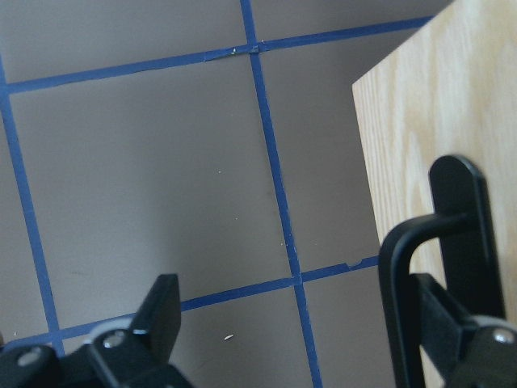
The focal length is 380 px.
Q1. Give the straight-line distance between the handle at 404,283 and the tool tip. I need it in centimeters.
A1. 4.5

